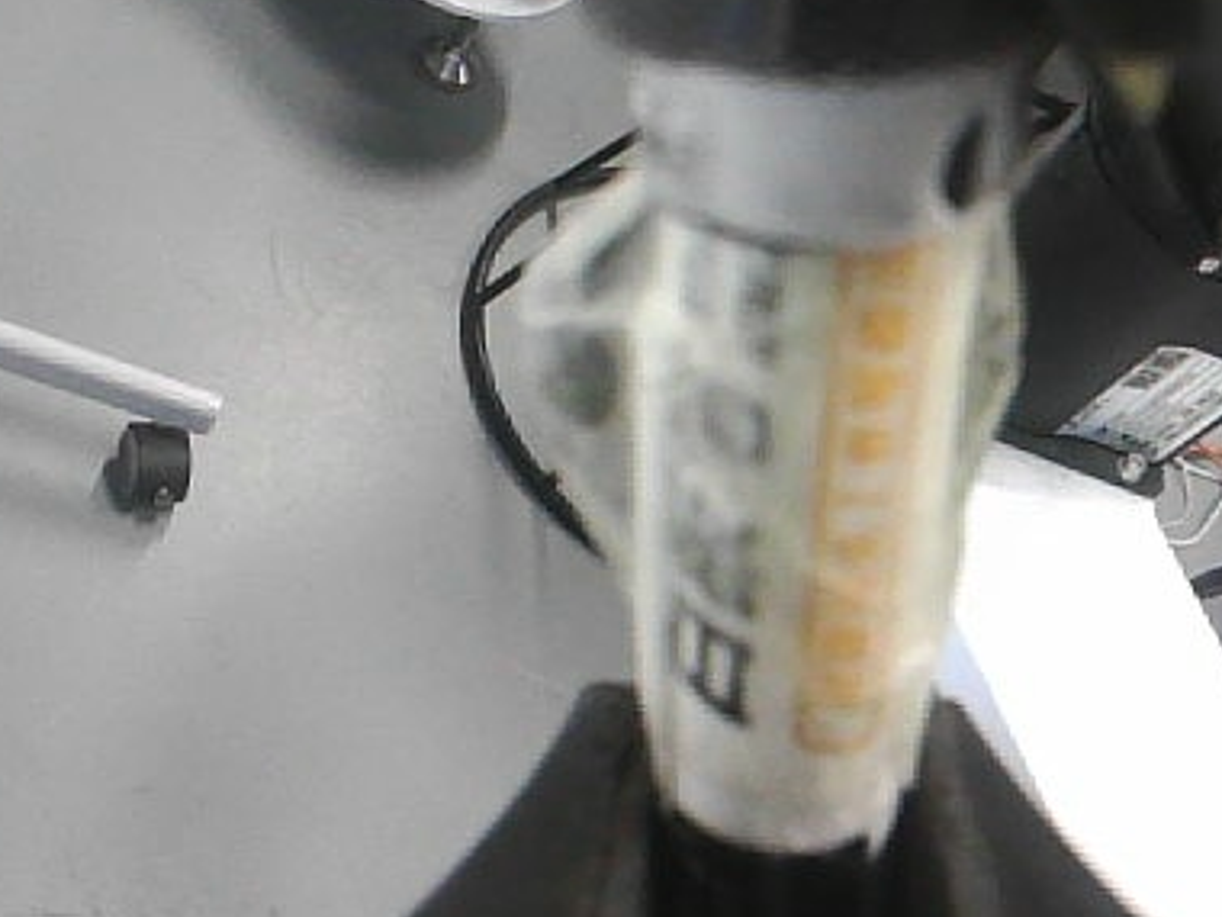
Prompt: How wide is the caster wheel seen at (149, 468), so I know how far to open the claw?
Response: approximately 55 millimetres

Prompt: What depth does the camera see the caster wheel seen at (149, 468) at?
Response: approximately 1094 millimetres

